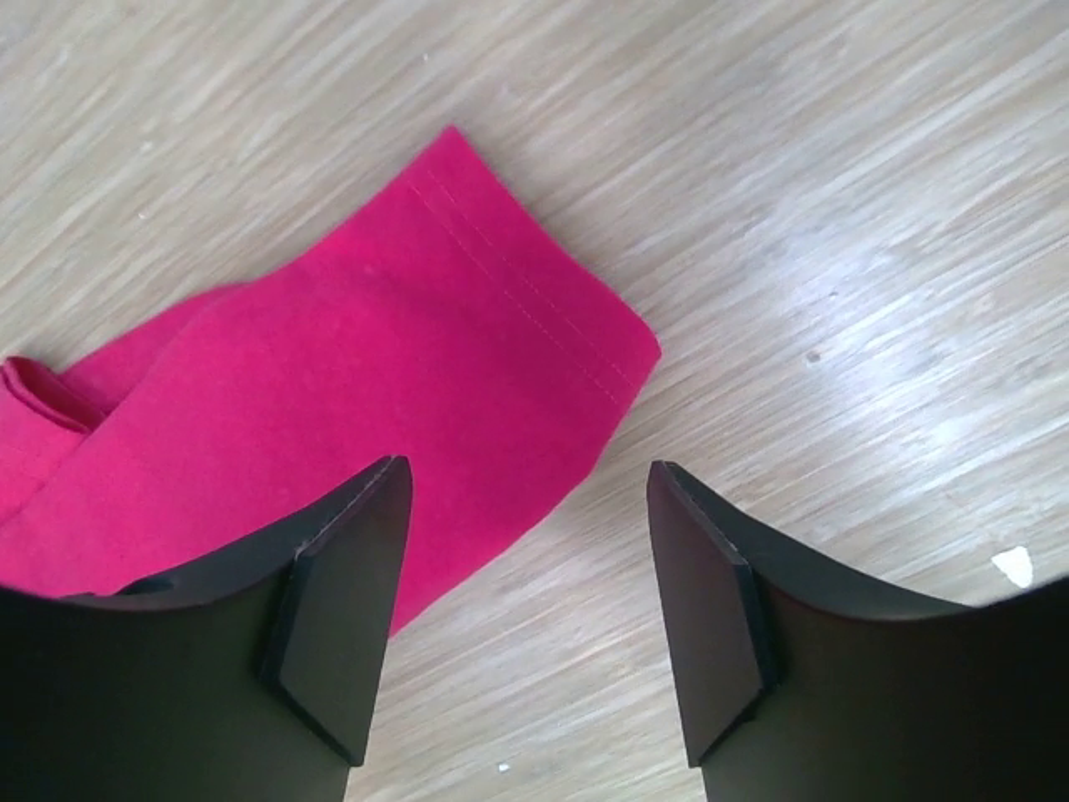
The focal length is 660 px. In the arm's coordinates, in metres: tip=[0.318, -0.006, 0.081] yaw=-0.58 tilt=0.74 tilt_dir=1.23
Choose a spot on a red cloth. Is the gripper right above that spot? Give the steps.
Red cloth: pixel (436, 335)
Going straight down, the gripper lands at: (558, 440)
Gap right in the image ≈ -0.036 m
Gap up in the image ≈ 0.031 m
Image right, in the arm's axes = (cos(yaw), sin(yaw)) = (cos(-0.58), sin(-0.58)) = (0.836, -0.548)
Image up, in the arm's axes = (-sin(yaw), cos(yaw)) = (0.548, 0.836)
Move = gap right · image right + gap up · image up = -0.036 · (0.836, -0.548) + 0.031 · (0.548, 0.836) = (-0.013, 0.046) m
Goal = tip + move = (0.318, -0.006) + (-0.013, 0.046) = (0.305, 0.040) m
Length of the move = √((-0.013)² + 0.046²) = 0.048 m
Lined up (within 0.02 m)? 0.048 ≥ 0.02, so no
